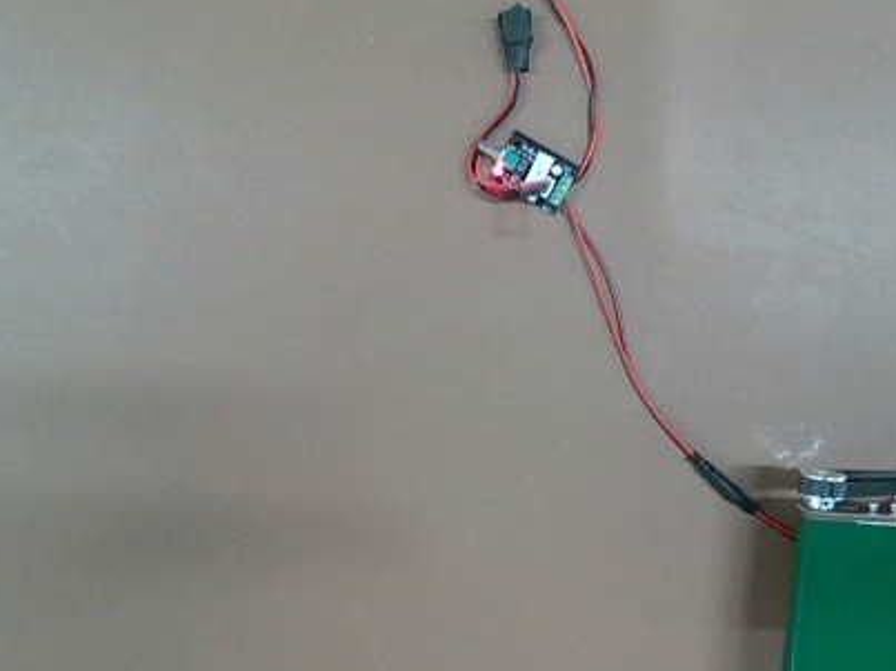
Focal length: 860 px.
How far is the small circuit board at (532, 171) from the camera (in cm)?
55.1
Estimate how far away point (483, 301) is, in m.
0.574
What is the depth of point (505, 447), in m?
0.589
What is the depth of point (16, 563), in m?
0.598
